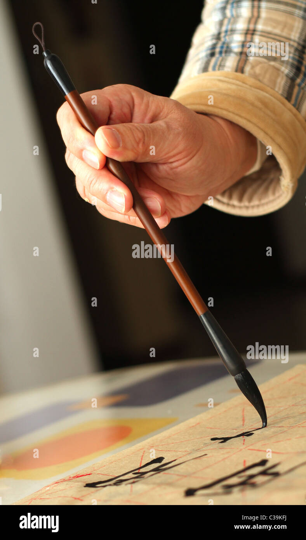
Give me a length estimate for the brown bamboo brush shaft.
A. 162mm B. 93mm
A
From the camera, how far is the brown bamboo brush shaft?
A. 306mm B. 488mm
B
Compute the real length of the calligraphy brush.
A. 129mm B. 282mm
B
